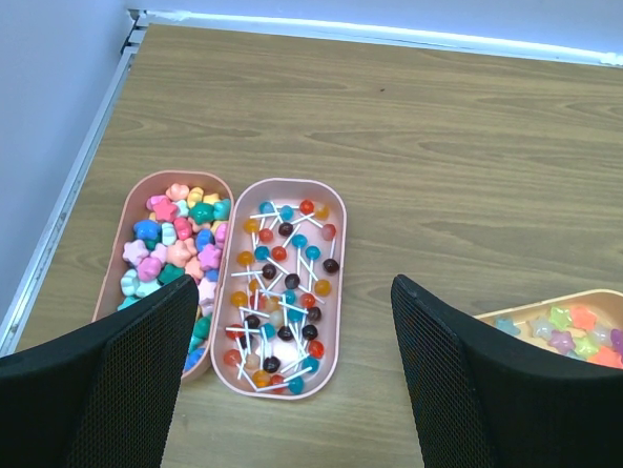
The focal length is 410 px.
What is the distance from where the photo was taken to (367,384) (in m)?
0.353

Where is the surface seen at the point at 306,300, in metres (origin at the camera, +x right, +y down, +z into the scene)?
(-0.005, 0.059, 0.367)

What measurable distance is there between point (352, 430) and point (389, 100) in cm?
34.4

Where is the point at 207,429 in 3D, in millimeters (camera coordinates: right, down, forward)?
(-87, 164, 342)

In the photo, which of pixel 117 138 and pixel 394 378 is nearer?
pixel 394 378

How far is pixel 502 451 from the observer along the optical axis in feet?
0.216

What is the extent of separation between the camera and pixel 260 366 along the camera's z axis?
35.0 centimetres

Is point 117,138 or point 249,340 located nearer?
point 249,340

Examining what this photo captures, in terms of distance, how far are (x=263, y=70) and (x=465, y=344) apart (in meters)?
0.470

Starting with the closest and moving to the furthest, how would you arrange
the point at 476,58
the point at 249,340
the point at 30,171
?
the point at 249,340, the point at 30,171, the point at 476,58

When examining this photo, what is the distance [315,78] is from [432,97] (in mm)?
137

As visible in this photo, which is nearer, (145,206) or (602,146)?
(145,206)

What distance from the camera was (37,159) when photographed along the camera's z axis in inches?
17.13

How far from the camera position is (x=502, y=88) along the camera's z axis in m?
0.470

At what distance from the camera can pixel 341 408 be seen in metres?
0.346

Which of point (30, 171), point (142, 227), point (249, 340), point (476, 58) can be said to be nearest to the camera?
point (249, 340)

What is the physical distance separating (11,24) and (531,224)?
0.539 meters

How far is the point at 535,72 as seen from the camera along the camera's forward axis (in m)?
0.479

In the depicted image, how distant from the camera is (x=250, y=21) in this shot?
21.01 inches

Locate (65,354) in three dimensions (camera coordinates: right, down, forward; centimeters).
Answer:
(-4.7, 2.3, 7.8)

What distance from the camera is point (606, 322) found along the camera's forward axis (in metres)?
0.355

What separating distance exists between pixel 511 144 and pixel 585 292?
0.583ft

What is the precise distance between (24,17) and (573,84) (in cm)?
59.1
